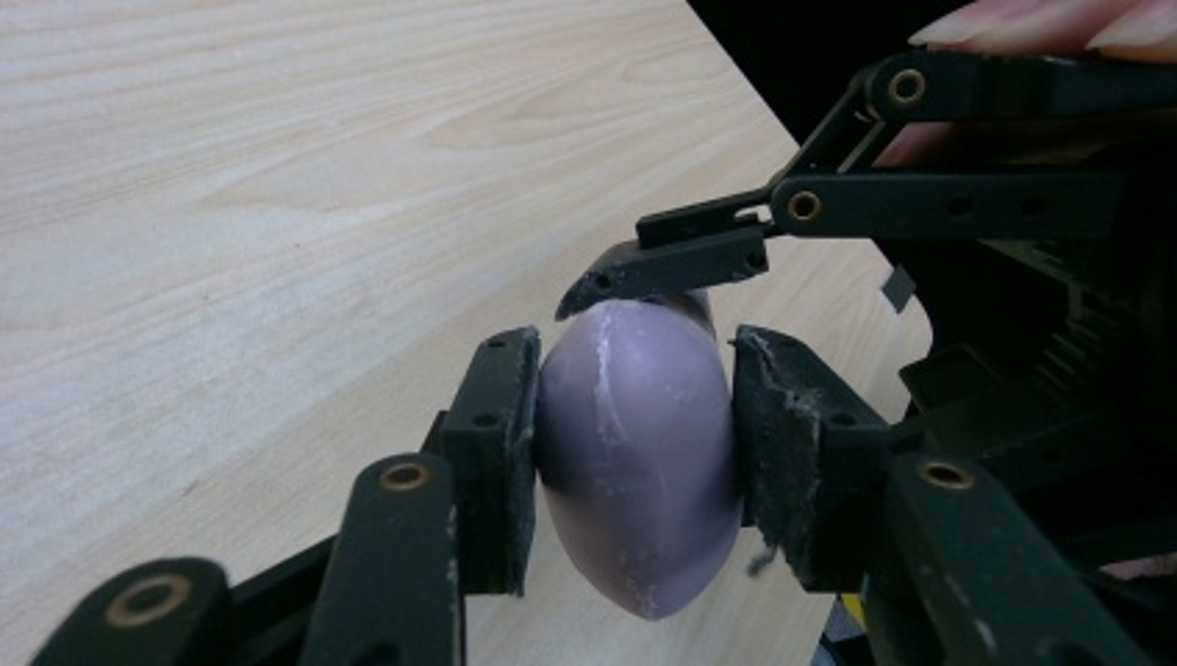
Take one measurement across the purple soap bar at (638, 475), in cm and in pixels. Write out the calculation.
Actual span ≈ 4.9 cm
Endpoints: (618, 292), (655, 620)
Span in pixels = sqrt((655 - 618)^2 + (620 - 292)^2) = 330 px
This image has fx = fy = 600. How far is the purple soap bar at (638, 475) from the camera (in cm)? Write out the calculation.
Distance from the camera = focal length * actual span / span in pixels = 600 * 4.9 / 330 = 8.9 cm
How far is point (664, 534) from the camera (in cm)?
8.2
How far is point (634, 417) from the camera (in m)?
0.082
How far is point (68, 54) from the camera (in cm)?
17.8
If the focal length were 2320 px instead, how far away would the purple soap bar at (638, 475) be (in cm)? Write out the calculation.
Distance from the camera = focal length * actual span / span in pixels = 2320 * 4.9 / 330 = 34.4 cm
